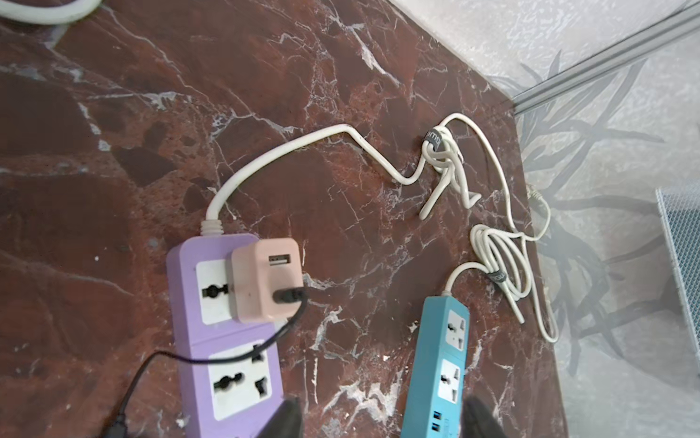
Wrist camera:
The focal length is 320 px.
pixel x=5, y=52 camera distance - 188 millimetres.
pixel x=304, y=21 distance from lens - 328 millimetres.
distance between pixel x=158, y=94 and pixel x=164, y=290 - 122 millimetres.
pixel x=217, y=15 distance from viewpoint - 270 millimetres.
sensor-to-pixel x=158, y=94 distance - 230 millimetres.
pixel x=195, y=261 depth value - 192 millimetres.
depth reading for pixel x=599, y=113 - 621 millimetres.
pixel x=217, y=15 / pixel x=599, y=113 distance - 718 millimetres.
